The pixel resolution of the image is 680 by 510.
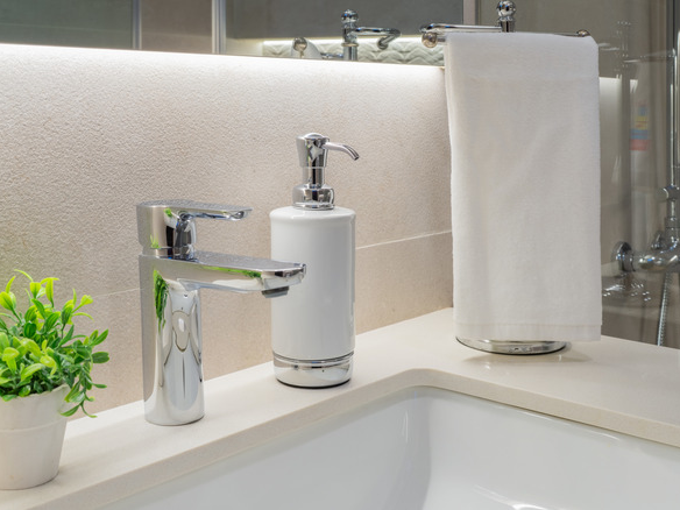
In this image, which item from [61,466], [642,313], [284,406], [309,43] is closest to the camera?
[61,466]

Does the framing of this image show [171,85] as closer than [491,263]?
Yes

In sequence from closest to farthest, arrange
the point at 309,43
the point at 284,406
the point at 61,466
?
the point at 61,466 < the point at 284,406 < the point at 309,43

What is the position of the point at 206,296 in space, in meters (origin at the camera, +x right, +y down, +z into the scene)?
(-0.15, 0.05, 0.87)

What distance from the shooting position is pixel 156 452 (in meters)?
0.69

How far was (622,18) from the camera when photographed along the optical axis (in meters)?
1.11

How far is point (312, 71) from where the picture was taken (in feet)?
3.12

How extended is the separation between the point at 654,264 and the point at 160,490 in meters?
0.77

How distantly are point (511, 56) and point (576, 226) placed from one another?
22cm

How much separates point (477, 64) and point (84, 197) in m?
0.47

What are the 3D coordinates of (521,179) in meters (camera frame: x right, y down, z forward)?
(0.22, -0.09, 0.95)

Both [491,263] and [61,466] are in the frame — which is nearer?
[61,466]

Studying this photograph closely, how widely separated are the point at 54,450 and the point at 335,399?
0.29 meters

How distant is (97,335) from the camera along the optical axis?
0.65m

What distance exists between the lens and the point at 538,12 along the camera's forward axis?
3.76 ft

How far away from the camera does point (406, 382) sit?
91 cm

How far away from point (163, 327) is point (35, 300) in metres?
0.12

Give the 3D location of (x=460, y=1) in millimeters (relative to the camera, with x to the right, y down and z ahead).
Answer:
(175, -367, 1151)

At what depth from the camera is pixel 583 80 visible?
941mm

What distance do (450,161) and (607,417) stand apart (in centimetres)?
50

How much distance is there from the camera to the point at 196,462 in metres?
0.70

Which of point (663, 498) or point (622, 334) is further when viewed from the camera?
point (622, 334)

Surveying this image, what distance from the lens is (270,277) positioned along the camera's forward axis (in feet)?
2.18
